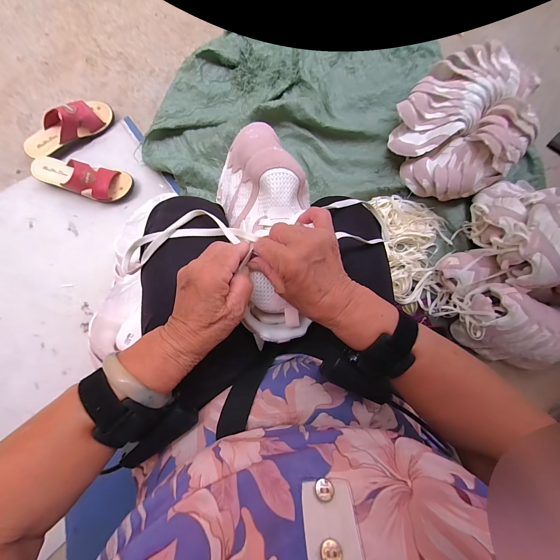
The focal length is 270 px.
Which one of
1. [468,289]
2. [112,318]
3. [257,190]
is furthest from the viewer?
[468,289]

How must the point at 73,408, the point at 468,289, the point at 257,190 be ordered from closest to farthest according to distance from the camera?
the point at 73,408
the point at 257,190
the point at 468,289

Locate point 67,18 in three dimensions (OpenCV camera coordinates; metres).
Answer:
(-0.576, -0.709, 0.735)

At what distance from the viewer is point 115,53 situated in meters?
0.74

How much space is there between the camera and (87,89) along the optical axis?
2.392ft

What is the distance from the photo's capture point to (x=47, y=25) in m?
0.73

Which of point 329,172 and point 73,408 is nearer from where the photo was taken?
point 73,408

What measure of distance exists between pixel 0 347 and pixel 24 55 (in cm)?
76.7

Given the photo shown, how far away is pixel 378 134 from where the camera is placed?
0.82 meters

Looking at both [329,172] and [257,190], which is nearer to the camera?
[257,190]

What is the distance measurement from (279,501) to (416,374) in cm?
14.8

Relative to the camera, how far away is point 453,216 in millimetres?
801

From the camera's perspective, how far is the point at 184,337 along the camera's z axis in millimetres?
235

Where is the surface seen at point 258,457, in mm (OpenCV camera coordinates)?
(-16, 132, 201)

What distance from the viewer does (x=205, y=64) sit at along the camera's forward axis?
0.75 metres

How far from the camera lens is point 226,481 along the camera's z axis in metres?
0.18

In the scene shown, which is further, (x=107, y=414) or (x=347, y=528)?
(x=107, y=414)

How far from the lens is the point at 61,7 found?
28.92 inches

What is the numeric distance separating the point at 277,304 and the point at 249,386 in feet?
0.32

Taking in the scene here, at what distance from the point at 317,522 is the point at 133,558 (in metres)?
0.10

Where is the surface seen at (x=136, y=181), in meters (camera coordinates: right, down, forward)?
(-0.385, -0.266, 0.726)

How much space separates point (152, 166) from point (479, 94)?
0.89m

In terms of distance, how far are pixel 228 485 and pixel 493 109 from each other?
3.189 feet
